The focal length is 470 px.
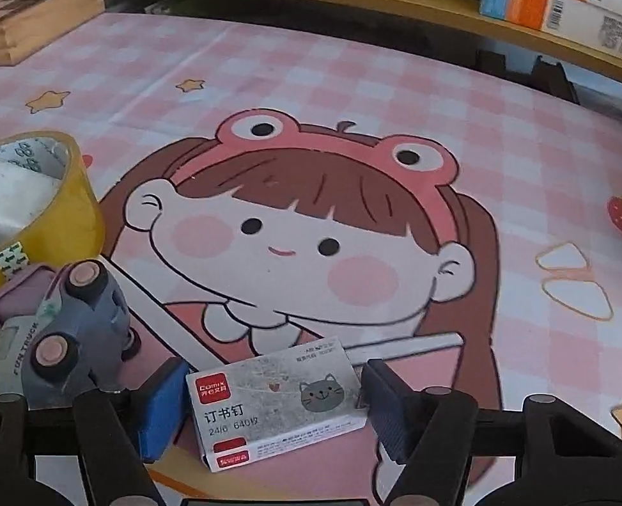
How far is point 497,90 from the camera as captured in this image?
1.096 feet

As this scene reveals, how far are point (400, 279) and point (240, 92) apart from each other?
18.0 cm

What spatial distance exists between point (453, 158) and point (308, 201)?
9.5 cm

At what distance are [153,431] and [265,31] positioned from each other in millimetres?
371

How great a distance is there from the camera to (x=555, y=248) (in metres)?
0.219

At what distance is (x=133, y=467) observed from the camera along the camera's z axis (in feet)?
0.209

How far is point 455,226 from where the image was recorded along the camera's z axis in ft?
0.738

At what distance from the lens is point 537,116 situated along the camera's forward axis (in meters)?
0.313

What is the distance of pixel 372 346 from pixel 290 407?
48 mm

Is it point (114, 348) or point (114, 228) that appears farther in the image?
point (114, 228)

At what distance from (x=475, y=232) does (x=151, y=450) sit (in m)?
0.178

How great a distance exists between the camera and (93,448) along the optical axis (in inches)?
2.66

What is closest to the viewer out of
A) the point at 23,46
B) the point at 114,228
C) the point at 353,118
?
the point at 114,228

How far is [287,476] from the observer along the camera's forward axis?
0.140 metres

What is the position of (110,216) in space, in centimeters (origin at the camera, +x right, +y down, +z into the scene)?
(-9.7, -1.8, 21.8)

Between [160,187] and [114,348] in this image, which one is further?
[160,187]

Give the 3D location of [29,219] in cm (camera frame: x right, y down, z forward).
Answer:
(-11.4, -1.4, 17.0)

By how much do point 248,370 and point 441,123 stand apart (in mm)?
215

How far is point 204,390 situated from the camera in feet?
0.464

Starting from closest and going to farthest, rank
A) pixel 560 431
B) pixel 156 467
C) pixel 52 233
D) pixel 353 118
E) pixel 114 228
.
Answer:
pixel 560 431 → pixel 156 467 → pixel 52 233 → pixel 114 228 → pixel 353 118

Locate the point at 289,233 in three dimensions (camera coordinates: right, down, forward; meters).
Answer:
(-0.010, -0.009, 0.215)

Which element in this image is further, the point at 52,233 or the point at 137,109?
the point at 137,109

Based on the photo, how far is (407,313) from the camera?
18.8cm
